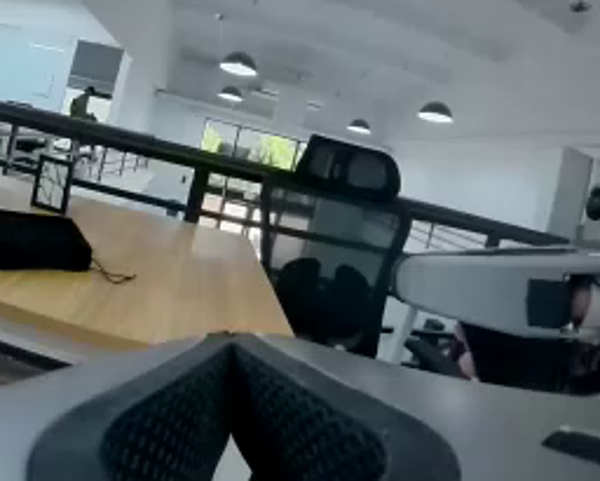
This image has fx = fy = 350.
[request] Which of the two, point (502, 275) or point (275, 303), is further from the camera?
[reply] point (275, 303)
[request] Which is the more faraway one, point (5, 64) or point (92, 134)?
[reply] point (5, 64)
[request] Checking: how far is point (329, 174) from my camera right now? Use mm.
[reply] 1140
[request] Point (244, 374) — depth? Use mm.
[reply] 106
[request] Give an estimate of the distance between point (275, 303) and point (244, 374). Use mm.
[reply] 642
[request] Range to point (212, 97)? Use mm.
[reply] 6694
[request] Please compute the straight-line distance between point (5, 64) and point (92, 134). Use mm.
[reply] 5108
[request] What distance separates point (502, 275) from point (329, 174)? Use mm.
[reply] 1022
